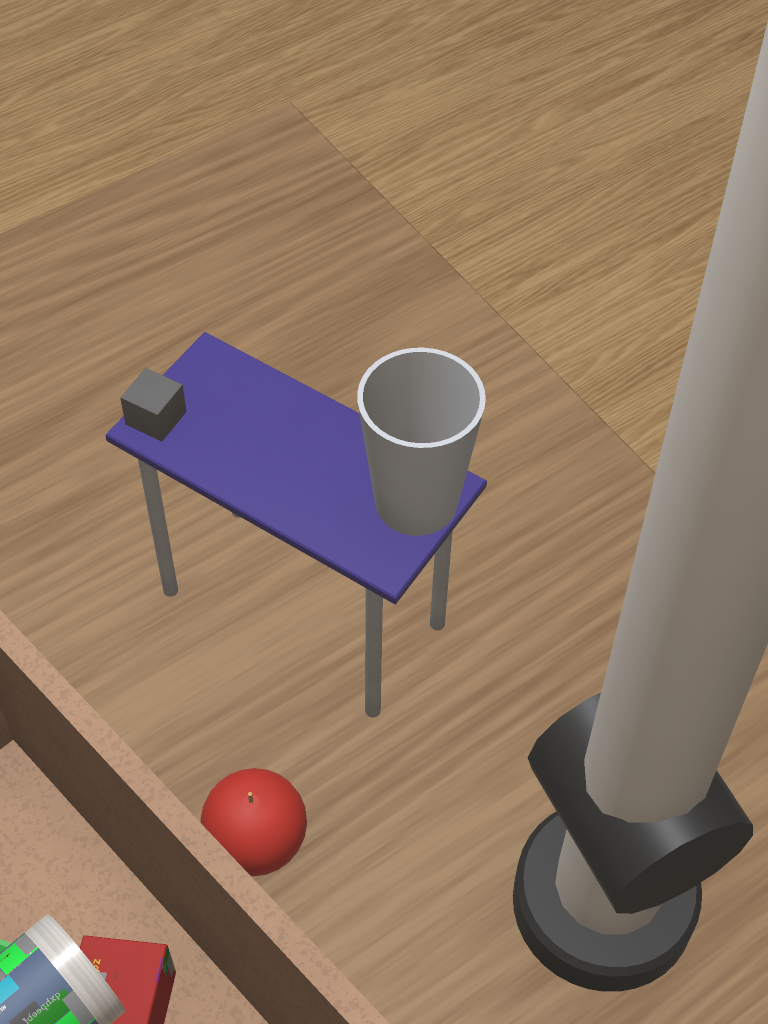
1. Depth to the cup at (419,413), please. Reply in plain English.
Around 90.6 centimeters.
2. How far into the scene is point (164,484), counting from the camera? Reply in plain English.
Maybe 114.8 centimeters.
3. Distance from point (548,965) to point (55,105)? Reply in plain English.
It's about 199.5 centimeters.
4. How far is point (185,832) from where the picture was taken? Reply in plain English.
Close to 81.5 centimeters.
